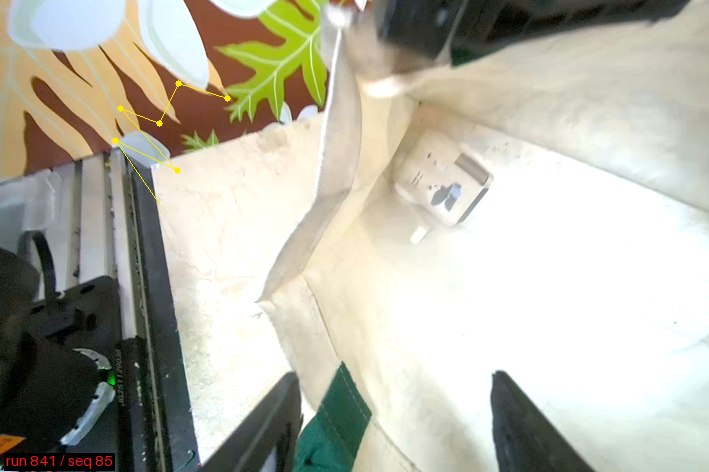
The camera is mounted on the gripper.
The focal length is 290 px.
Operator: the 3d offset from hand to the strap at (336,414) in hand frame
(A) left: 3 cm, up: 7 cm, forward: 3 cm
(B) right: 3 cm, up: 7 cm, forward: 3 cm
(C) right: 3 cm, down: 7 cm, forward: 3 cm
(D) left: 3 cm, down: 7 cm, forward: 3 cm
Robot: D
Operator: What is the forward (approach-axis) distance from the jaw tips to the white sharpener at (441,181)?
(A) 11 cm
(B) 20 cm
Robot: B
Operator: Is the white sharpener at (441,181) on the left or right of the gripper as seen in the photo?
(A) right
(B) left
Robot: A
